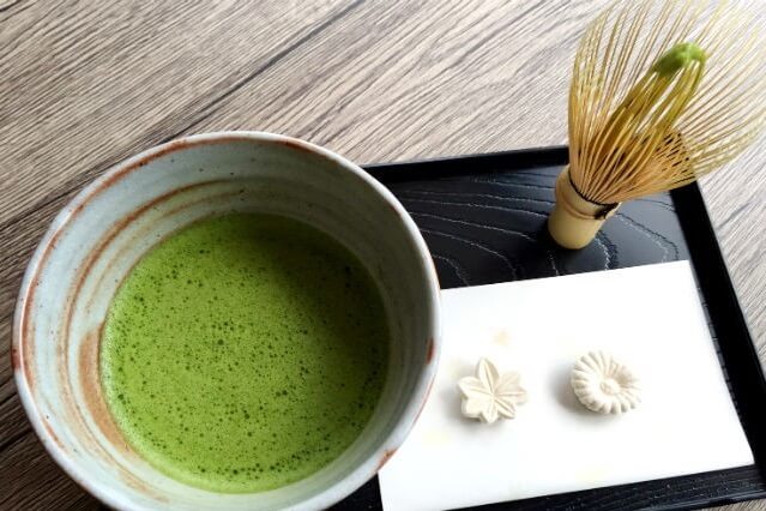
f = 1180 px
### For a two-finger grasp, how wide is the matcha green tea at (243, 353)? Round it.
~3 inches

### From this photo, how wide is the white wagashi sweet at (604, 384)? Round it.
~1 inch

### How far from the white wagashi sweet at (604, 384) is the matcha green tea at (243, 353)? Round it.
~5 inches

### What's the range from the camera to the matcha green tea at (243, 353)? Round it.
~15 inches

